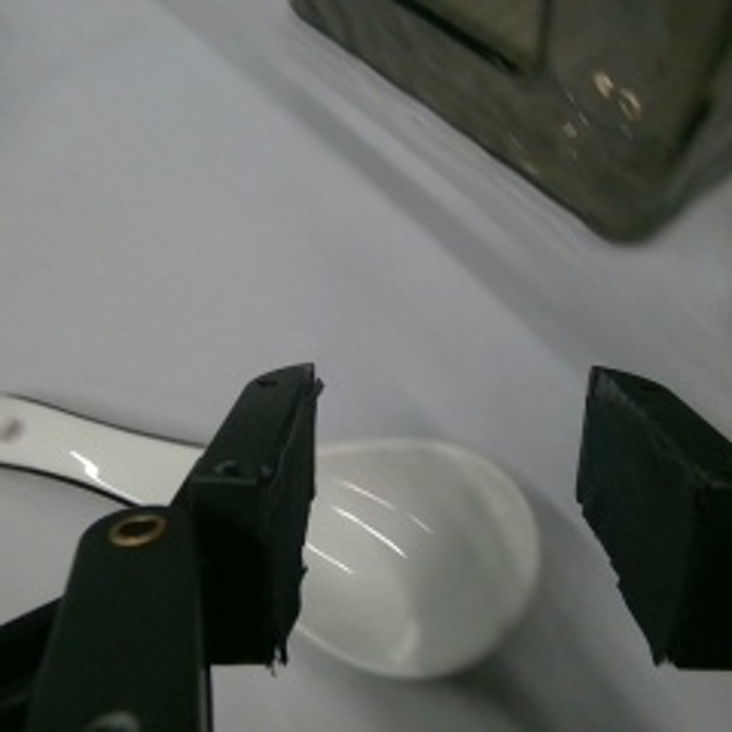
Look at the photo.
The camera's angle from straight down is 30°.
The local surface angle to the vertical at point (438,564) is 67°.
